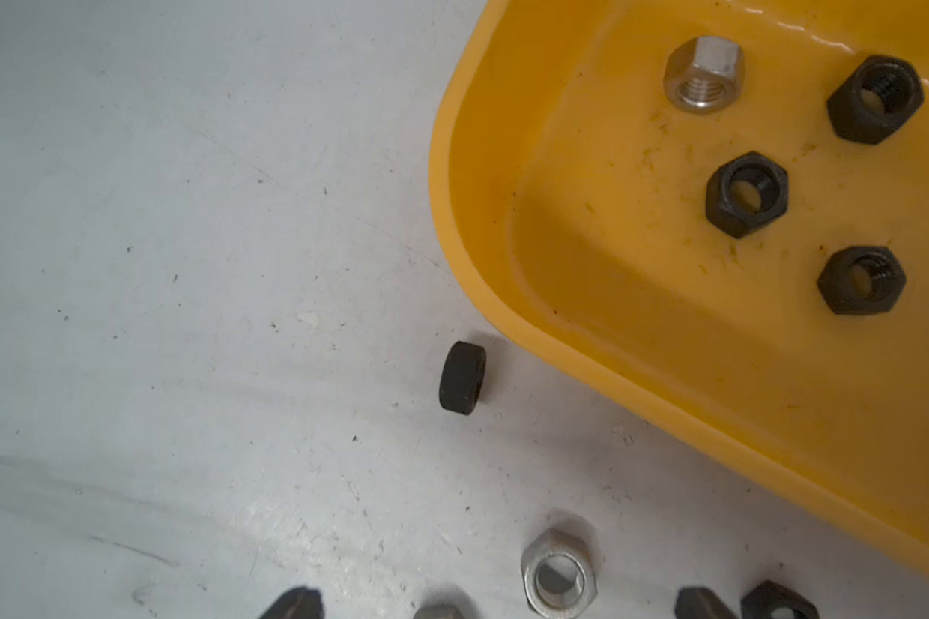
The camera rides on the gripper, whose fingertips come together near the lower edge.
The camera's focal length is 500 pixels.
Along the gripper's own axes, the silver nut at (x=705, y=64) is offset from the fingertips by 0.068 m to the right, 0.087 m up and 0.127 m forward.
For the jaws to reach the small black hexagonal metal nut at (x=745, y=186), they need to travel 0.088 m to the right, 0.050 m up and 0.123 m forward.
